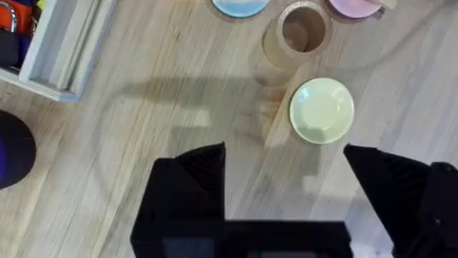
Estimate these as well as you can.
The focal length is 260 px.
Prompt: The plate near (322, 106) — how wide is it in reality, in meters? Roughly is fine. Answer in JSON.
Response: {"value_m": 0.08}

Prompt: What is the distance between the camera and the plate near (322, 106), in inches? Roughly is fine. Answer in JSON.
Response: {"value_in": 13}

